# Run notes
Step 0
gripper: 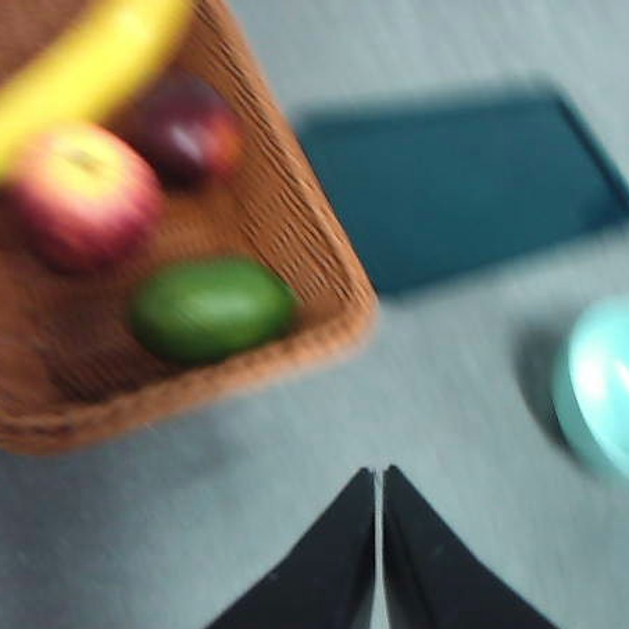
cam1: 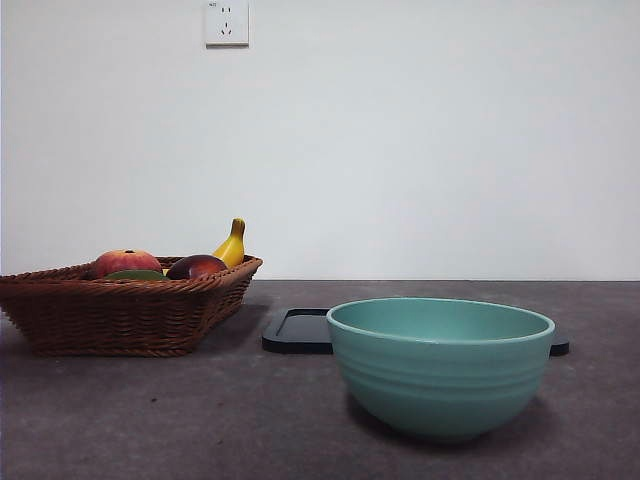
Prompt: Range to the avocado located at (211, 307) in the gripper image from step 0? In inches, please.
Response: 12.5 inches

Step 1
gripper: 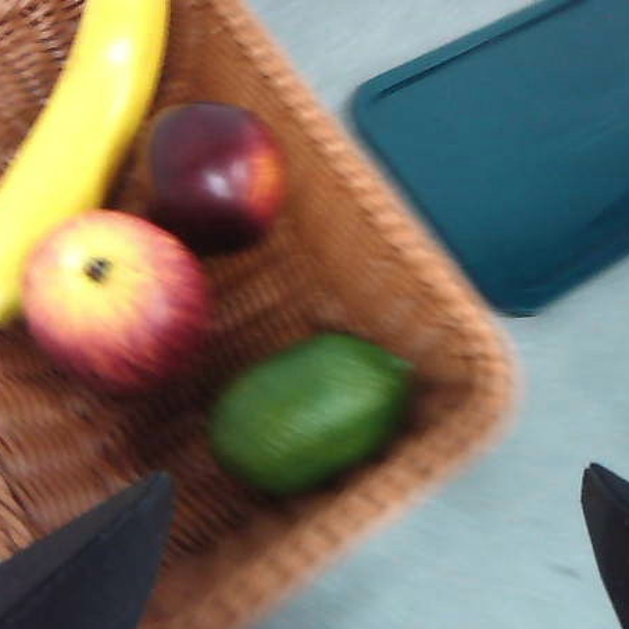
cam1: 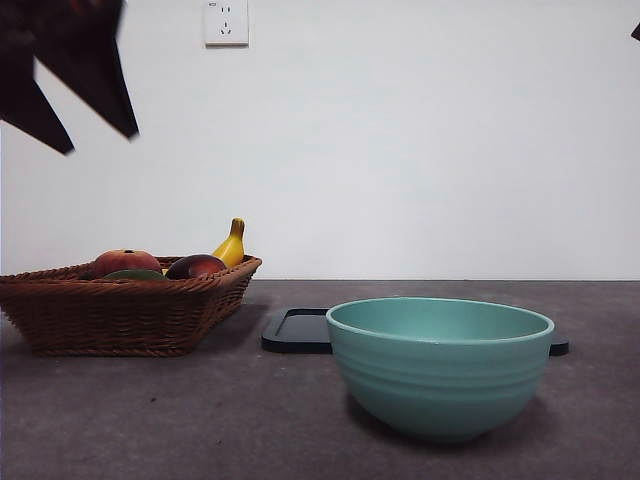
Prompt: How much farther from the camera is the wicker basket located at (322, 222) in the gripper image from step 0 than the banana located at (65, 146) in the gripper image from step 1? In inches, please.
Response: 2.5 inches

